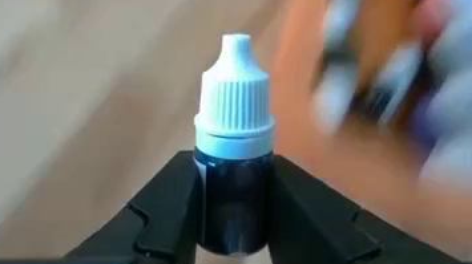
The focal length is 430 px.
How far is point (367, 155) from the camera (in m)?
0.203
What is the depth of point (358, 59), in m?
0.225
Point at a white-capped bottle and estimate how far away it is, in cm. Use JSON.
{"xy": [234, 146], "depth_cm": 8.8}
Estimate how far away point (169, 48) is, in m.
0.198
